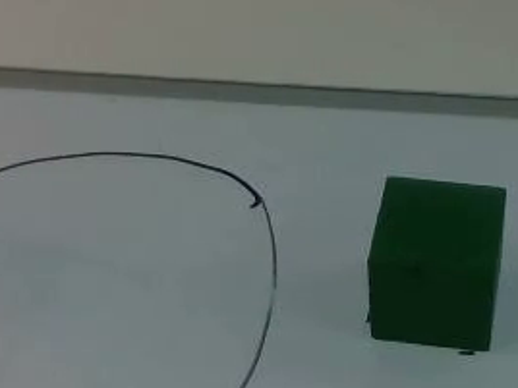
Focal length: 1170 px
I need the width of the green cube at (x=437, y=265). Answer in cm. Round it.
5cm.
